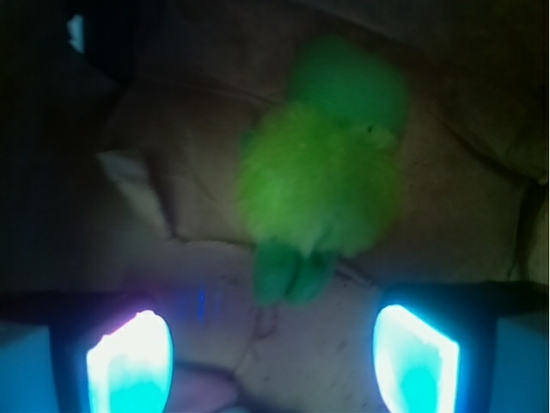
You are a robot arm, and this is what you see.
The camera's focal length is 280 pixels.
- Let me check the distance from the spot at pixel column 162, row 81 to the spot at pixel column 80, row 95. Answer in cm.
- 2.8 cm
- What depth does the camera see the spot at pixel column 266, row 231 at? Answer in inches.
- 2.9 in
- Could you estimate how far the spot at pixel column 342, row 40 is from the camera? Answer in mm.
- 85 mm
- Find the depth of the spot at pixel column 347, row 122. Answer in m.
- 0.073 m
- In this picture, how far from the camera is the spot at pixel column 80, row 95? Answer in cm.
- 9.2 cm
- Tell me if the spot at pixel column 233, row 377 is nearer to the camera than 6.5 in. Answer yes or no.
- yes
